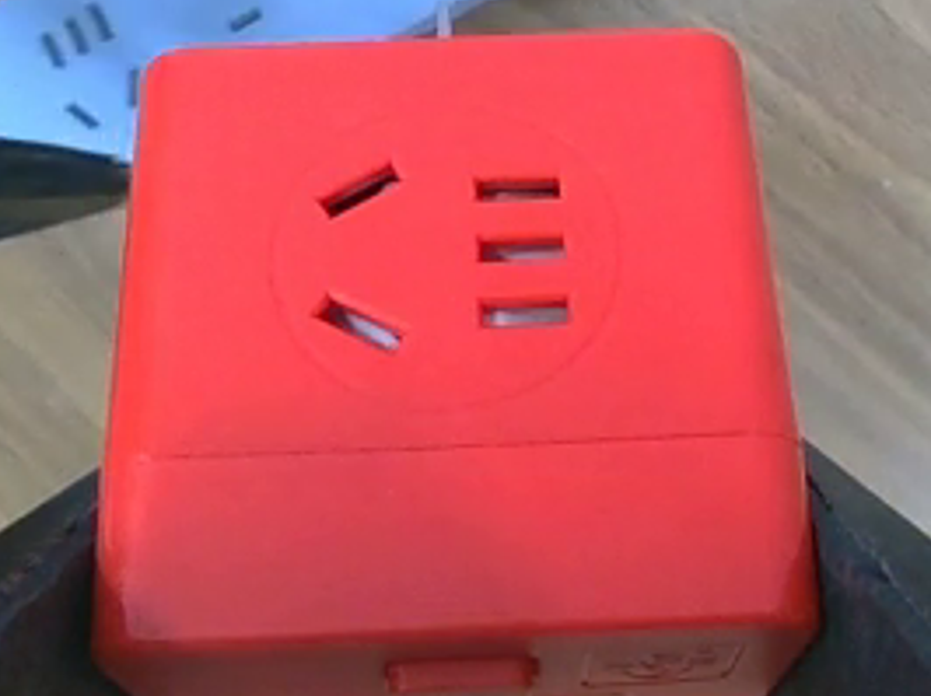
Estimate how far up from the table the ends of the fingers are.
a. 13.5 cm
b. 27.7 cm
a.

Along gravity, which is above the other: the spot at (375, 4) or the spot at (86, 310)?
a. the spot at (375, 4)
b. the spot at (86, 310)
a.

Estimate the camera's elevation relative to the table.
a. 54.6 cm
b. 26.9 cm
b.

